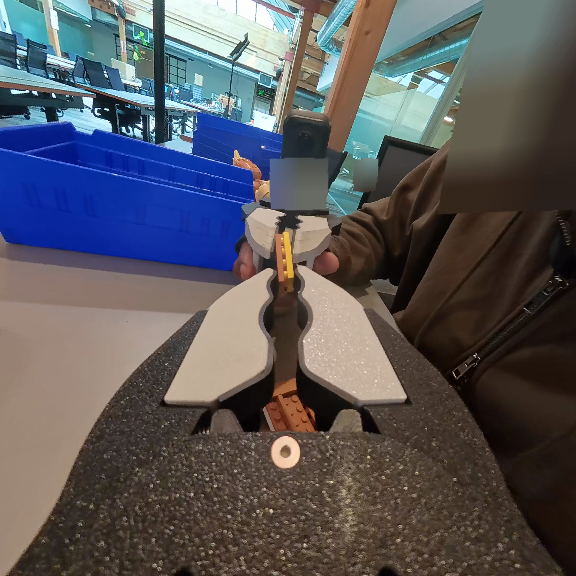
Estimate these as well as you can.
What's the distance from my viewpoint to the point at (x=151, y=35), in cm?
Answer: 497.5 centimetres
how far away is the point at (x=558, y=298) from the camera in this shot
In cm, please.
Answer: 19.1 centimetres
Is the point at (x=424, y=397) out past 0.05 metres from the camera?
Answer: yep
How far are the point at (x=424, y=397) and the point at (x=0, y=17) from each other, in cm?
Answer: 806.6 centimetres
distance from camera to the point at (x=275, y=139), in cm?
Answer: 88.6 centimetres
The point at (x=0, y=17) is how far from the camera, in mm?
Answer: 4208 millimetres
